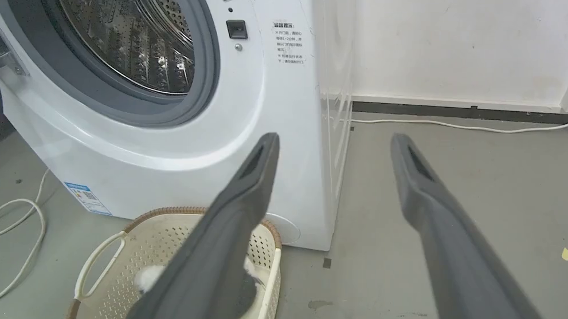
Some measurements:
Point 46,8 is 48.7cm above the floor.
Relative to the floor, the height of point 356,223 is 0.0cm.
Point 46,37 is 45.1cm above the floor.
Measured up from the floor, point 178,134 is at 30.1cm.
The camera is 59.5cm above the floor.
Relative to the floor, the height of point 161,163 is 23.8cm.
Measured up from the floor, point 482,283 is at 53.1cm.
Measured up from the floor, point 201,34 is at 47.2cm.
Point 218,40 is 46.4cm above the floor.
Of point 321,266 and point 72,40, point 321,266 is lower.
